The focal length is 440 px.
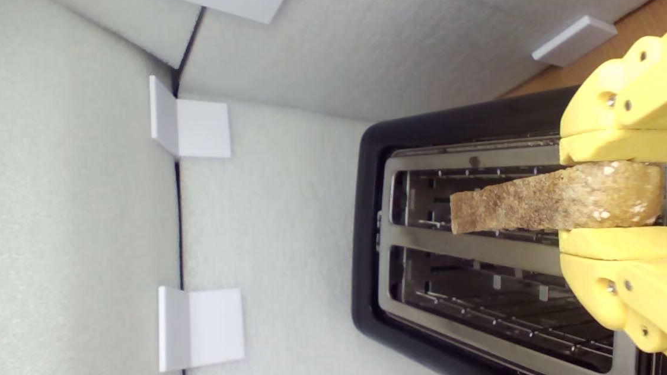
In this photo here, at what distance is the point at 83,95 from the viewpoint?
1.355 feet

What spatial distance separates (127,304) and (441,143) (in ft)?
1.056

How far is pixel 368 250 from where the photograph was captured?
1.687 feet

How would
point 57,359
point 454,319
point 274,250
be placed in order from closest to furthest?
point 57,359 → point 454,319 → point 274,250

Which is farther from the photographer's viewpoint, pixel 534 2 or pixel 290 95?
pixel 290 95

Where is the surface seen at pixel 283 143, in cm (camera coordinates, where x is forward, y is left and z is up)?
(62.7, 7.2, 6.3)

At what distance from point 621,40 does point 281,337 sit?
553mm

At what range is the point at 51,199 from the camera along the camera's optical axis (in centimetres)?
34.4

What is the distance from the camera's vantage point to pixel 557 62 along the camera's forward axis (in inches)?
23.95

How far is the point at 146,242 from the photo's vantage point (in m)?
0.434

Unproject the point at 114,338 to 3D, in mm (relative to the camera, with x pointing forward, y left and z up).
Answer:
(360, 181, -125)

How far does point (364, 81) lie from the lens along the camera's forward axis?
2.022 ft

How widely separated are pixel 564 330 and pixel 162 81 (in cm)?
50.6

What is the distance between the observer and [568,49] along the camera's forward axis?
1.919 feet

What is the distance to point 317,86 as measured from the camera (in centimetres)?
61.4

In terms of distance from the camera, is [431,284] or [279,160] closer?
[431,284]

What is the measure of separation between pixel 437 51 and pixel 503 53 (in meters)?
0.091

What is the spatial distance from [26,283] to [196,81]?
0.343 metres

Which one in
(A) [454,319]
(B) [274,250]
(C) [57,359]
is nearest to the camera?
(C) [57,359]

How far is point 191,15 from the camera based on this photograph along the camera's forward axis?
18.92 inches

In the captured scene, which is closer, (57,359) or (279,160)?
(57,359)

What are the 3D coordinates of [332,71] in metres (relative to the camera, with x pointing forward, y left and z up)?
(0.588, 0.002, 0.153)

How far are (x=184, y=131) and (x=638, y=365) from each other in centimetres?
50.9
